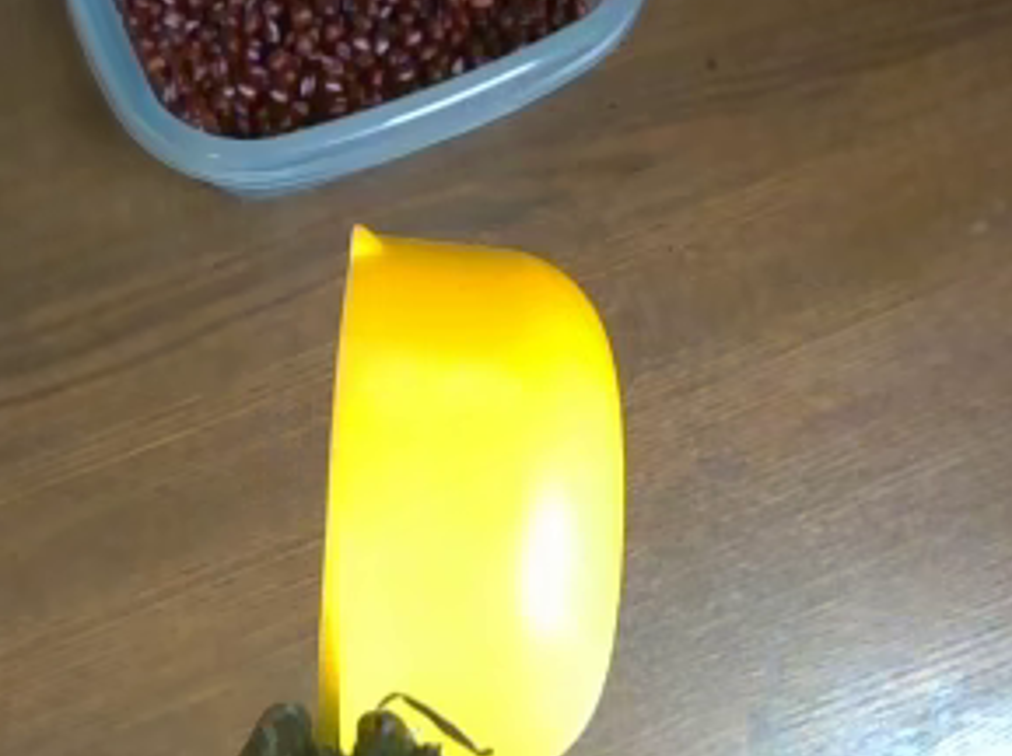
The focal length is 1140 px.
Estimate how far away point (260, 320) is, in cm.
36.7
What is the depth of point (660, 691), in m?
0.346
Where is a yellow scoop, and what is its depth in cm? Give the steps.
Pixel: (474, 540)
Opposite edges: (332, 501), (622, 518)
Size in the image = √((622 - 332)² + (518 - 501)²) = 290 px
Physical size ≈ 2.6 cm
Depth = focal length × physical size / size in the image = 1140 × 2.6 / 290 = 10.2 cm
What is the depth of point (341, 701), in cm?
9.6
